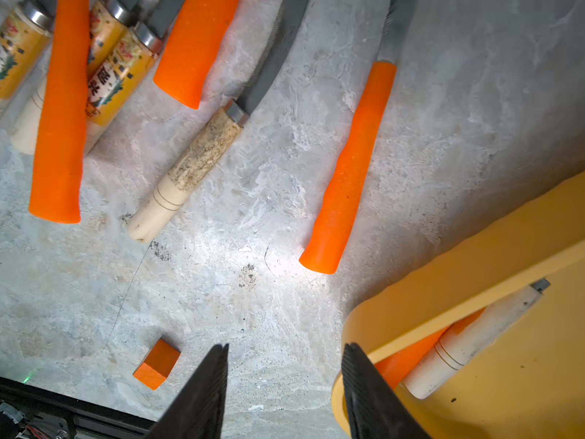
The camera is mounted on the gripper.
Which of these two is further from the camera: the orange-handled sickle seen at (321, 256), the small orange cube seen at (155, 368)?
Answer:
Looks like the small orange cube.
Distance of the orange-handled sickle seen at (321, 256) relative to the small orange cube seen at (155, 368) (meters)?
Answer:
Around 0.210 m.
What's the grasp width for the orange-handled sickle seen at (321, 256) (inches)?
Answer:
Roughly 0.8 in.
